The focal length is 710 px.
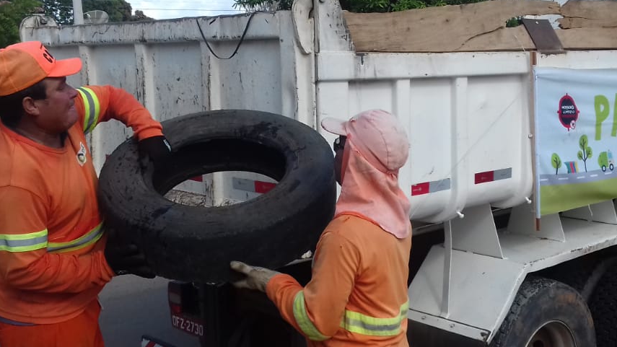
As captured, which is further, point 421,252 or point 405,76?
point 421,252

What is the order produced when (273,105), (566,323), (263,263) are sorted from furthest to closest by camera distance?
(566,323), (273,105), (263,263)

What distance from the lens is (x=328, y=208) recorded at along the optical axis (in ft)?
8.61

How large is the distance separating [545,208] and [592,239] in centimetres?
46

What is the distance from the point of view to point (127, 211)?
254 cm

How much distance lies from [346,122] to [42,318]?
1.30 metres

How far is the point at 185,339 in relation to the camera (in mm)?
5292

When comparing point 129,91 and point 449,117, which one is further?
point 129,91

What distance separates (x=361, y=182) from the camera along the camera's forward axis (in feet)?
7.46

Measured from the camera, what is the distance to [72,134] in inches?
108

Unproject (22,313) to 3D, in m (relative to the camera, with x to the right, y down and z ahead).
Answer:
(-1.02, 0.50, 2.60)

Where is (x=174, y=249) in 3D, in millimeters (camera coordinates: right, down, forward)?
(-453, 259, 2443)

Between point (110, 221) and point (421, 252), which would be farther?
point (421, 252)

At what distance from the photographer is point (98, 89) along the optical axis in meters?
3.03

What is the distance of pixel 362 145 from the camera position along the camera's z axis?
223 cm

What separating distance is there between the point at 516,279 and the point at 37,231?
6.86 feet

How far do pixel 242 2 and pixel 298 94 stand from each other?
8.90 metres

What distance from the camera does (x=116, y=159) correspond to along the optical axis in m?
2.77

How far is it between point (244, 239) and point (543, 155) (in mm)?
1851

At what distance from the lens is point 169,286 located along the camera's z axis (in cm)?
404

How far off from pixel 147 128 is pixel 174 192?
34.5 inches

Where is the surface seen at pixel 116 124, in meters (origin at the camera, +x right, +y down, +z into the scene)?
(-1.08, -0.28, 4.06)

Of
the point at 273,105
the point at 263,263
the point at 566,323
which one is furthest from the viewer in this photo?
the point at 566,323
